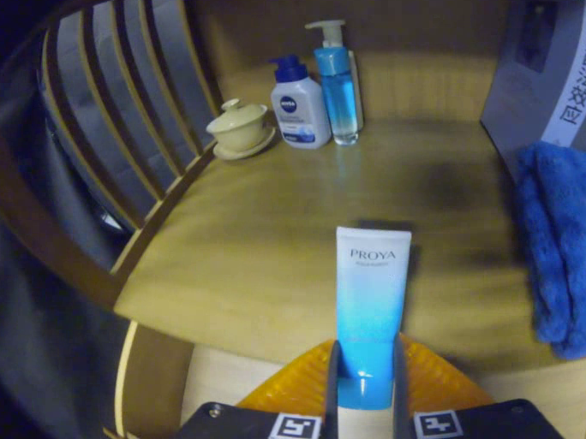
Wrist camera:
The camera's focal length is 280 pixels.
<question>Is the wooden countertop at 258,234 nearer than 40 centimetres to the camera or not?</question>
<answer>yes</answer>
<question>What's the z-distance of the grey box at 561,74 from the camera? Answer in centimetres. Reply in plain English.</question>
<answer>Seen from the camera, the grey box at 561,74 lies at a depth of 11.8 centimetres.</answer>
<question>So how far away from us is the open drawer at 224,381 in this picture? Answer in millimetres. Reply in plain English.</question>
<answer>The open drawer at 224,381 lies at roughly 271 millimetres from the camera.</answer>
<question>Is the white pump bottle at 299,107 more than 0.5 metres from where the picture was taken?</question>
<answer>no</answer>
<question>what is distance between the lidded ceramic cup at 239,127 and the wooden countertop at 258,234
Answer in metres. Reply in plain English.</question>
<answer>The 3D distance between the lidded ceramic cup at 239,127 and the wooden countertop at 258,234 comes to 0.174 metres.</answer>
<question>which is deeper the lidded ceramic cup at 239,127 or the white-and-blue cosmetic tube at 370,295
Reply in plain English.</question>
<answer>Between the white-and-blue cosmetic tube at 370,295 and the lidded ceramic cup at 239,127, the one that lies farther from the camera is the lidded ceramic cup.</answer>
